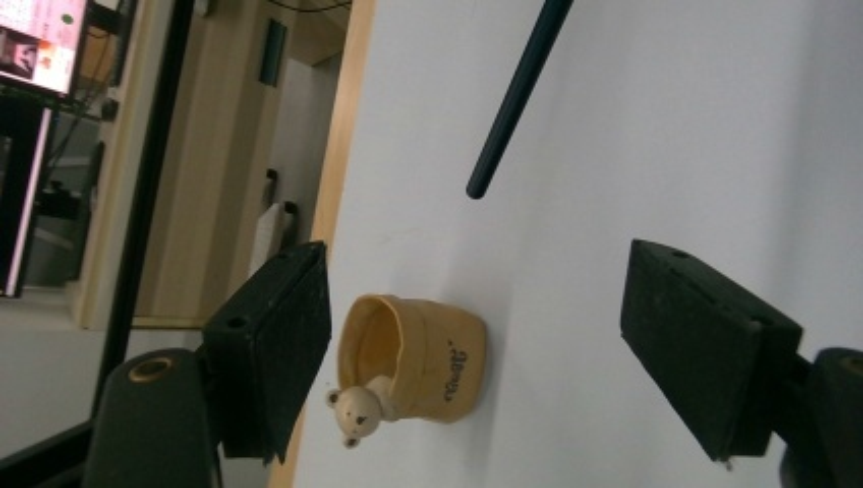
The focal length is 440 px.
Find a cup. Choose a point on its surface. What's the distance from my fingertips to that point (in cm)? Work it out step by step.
Where the fingertips would meet: pixel (472, 268), depth ~ 11.2 cm
Cup: pixel (412, 358), depth ~ 25.5 cm
Forward = object depth - fingertip depth = 25.5 - 11.2 = 14.3 cm
Right of the fingertips ~ -2.1 cm
Down from the fingertips ~ 6.1 cm
Total distance = sqrt(forward**2 + right**2 + down**2) = sqrt(14.3**2 + (-2.1)**2 + 6.1**2) = 15.7 cm
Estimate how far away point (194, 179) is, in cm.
133.6
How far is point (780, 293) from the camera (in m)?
0.19
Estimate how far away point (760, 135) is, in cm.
20.1
